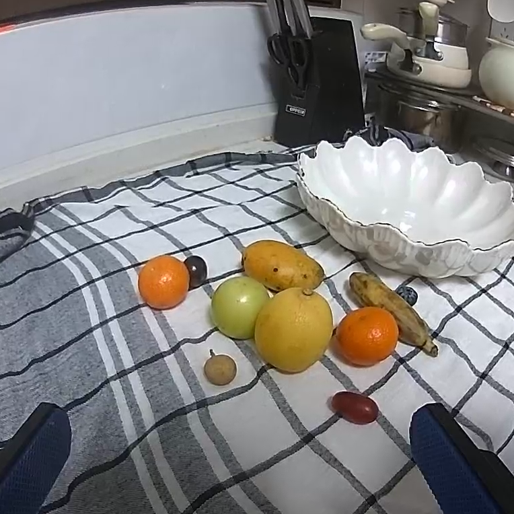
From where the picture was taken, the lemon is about 0.277 metres away.
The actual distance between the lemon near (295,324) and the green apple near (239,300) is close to 0.058 metres.
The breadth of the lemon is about 0.053 metres.
